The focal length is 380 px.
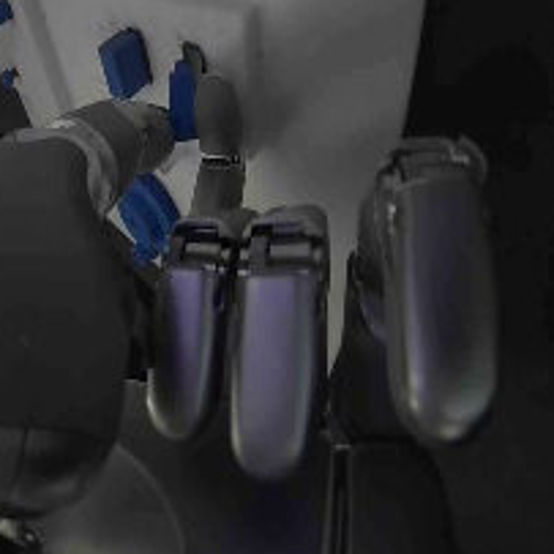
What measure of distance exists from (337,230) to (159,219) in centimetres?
12.5

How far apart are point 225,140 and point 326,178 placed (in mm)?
40

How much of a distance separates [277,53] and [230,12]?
0.78 inches

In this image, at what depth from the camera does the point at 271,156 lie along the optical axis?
15.1 centimetres

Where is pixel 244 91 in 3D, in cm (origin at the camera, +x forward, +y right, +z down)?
(12.5, -1.0, -5.2)

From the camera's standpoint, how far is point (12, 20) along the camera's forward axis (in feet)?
0.633

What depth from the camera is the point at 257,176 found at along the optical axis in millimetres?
164

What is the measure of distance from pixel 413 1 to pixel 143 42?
11.2 cm

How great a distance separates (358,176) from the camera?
0.431ft

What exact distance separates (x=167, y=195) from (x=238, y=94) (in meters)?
0.114

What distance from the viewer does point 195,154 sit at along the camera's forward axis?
0.183 meters

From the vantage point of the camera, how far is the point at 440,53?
95 mm

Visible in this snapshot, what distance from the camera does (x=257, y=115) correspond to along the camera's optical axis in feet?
0.444

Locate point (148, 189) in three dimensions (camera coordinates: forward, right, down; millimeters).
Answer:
(218, -79, -43)

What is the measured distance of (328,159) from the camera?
134mm

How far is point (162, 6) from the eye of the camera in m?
0.119

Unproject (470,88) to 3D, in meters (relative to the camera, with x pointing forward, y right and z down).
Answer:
(0.098, 0.058, -0.038)
